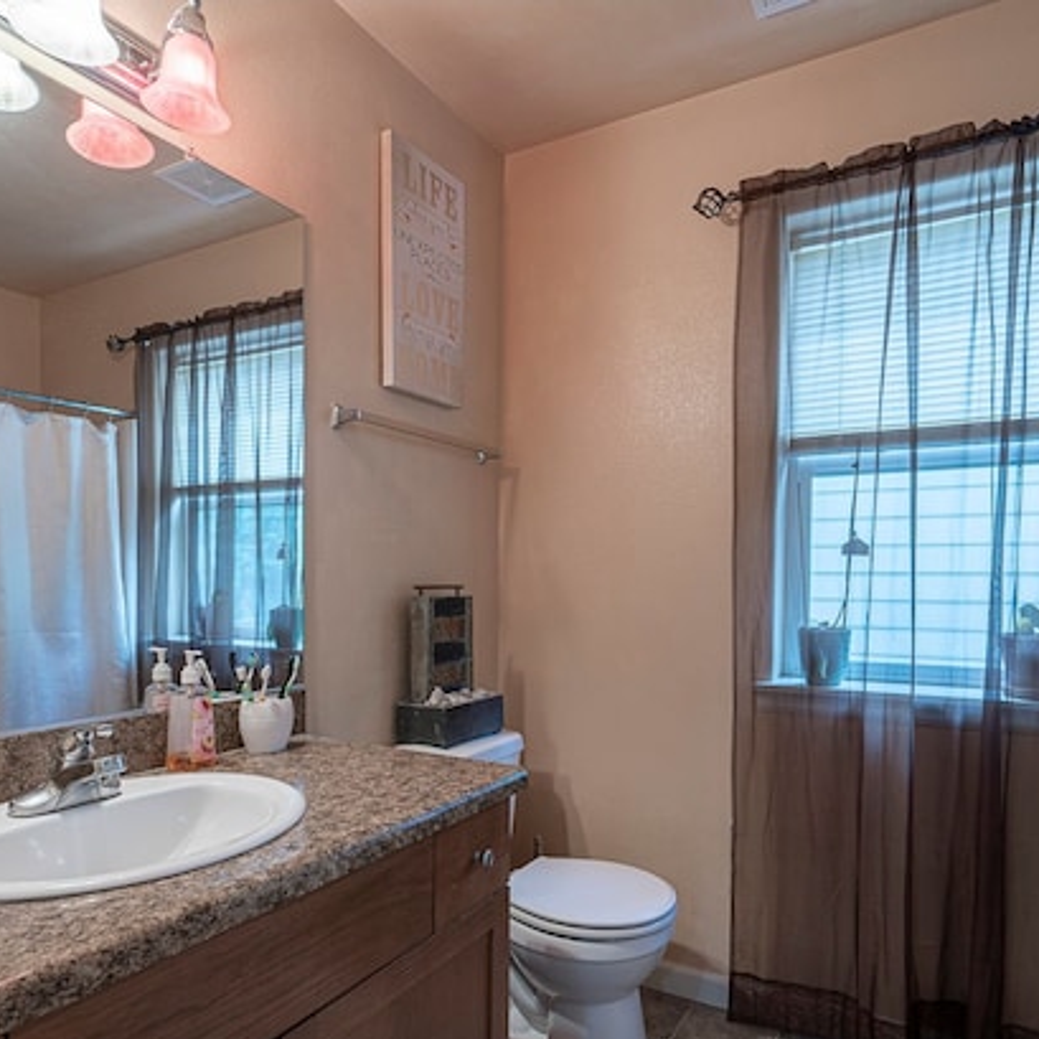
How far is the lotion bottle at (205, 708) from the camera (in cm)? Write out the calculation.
Edges: (203, 655), (202, 765)
Actual span ≈ 19.8 cm
Apparent span = sqrt((203 - 202)^2 + (765 - 655)^2) = 110 px
Focal length ≈ 750 px
Depth = focal length * actual span / apparent span = 750 * 19.8 / 110 = 135.0 cm
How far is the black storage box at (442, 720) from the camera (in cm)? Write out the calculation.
Edges: (394, 729), (504, 715)
Actual span ≈ 28.6 cm
Apparent span = sqrt((504 - 394)^2 + (729 - 715)^2) = 111 px
Depth = focal length * actual span / apparent span = 750 * 28.6 / 111 = 193.2 cm
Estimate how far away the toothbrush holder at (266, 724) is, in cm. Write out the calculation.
Edges: (267, 695), (267, 754)
Actual span ≈ 11.5 cm
Apparent span = 754 - 695 = 59 px
Depth = focal length * actual span / apparent span = 750 * 11.5 / 59 = 146.2 cm
